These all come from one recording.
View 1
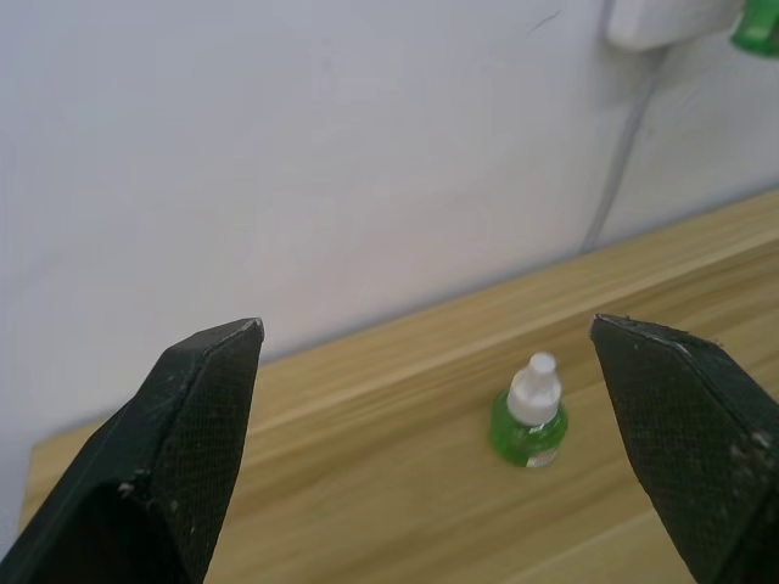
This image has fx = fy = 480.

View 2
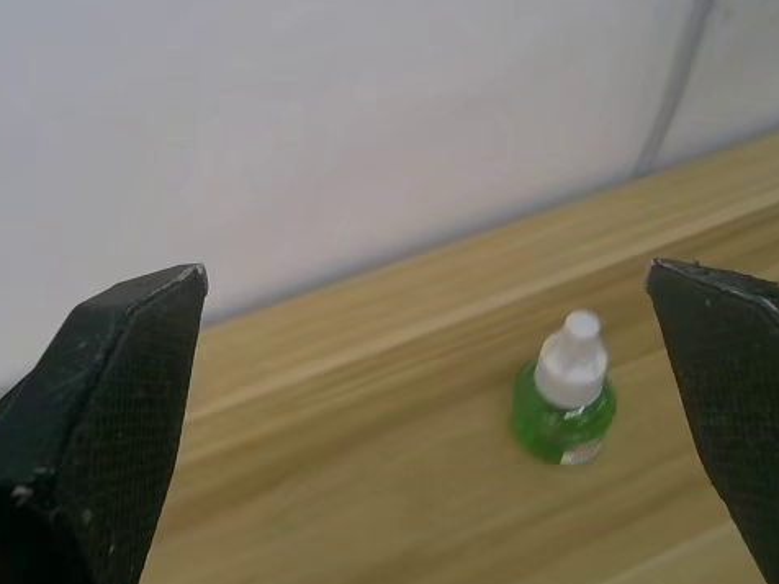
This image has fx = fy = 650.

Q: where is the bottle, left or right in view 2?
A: right
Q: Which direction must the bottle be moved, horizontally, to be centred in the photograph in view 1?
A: left
